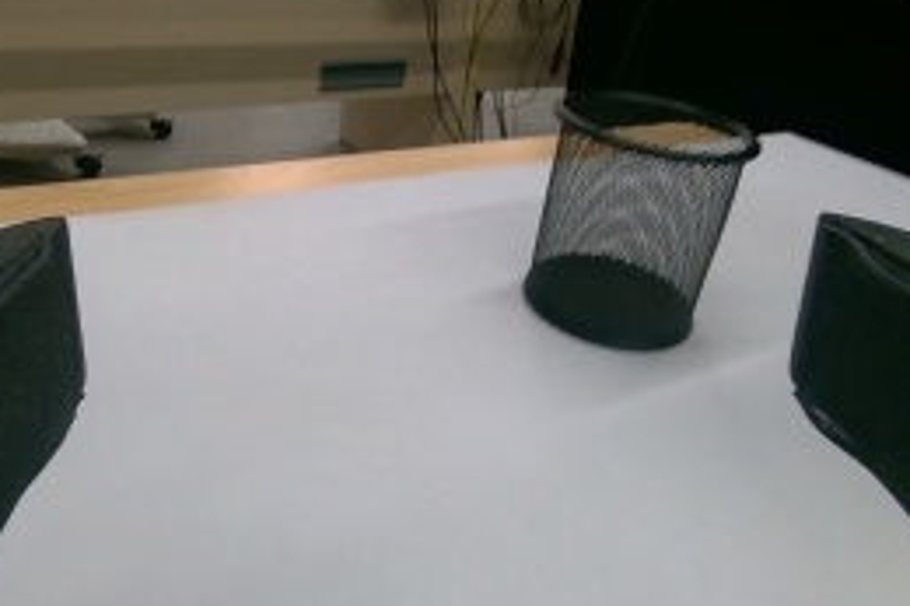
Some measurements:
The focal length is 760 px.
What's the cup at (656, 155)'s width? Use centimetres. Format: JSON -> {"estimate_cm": 7.5}
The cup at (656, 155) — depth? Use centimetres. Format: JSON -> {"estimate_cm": 30.8}
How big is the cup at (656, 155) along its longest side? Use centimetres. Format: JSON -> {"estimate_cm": 12.2}
